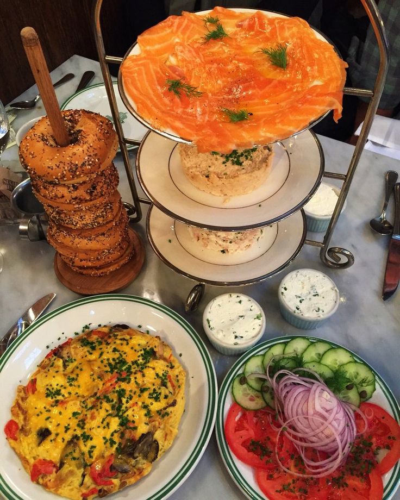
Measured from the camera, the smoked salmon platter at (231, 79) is 75.5 cm away.
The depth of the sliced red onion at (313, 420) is 77.8 cm.
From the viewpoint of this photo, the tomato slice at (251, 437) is 80.3 cm away.
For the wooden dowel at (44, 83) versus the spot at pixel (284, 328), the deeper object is the spot at pixel (284, 328).
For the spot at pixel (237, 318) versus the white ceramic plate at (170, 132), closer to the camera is the white ceramic plate at (170, 132).
